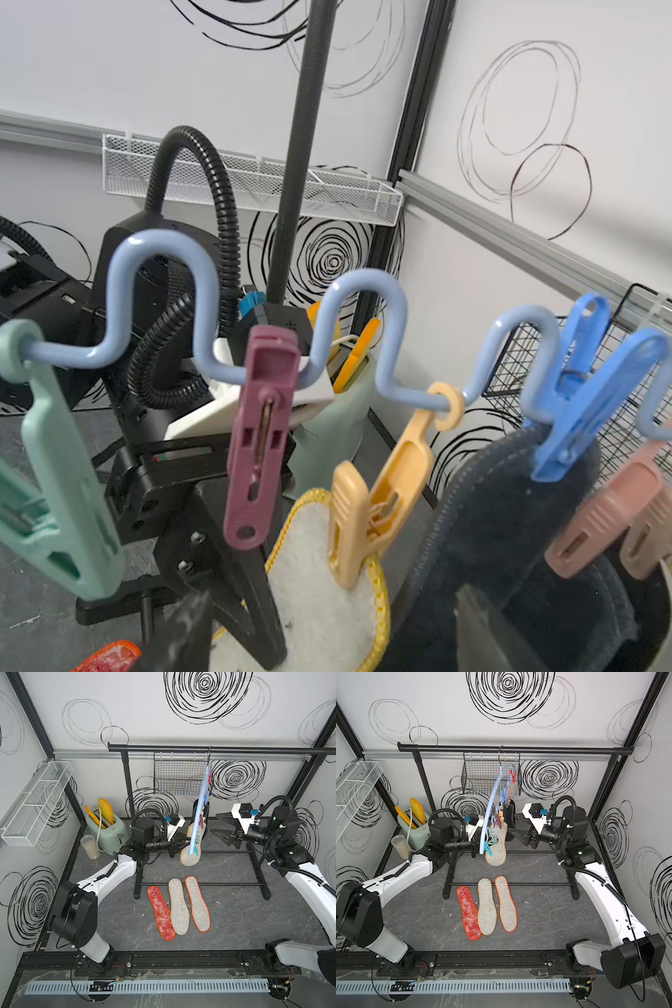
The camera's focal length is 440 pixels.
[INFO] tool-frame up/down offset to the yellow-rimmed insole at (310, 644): Down by 8.8 cm
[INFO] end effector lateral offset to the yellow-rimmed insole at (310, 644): Left by 1.1 cm
